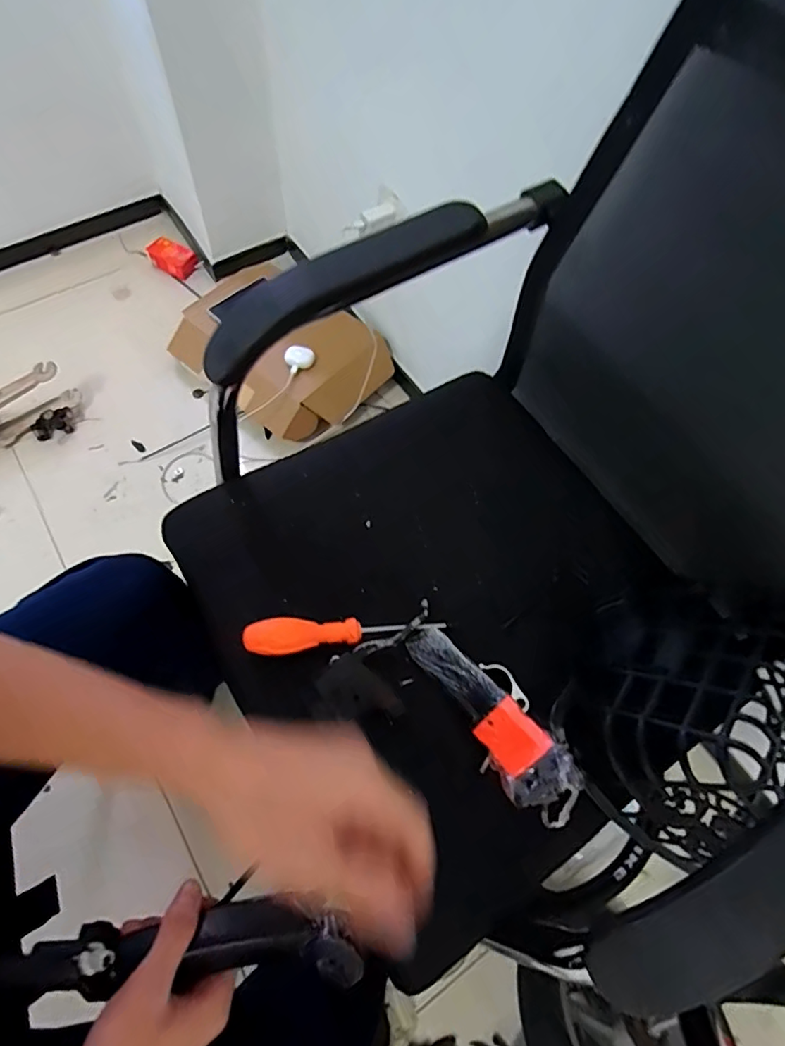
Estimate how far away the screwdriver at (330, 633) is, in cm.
51.0
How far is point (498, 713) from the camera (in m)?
0.440
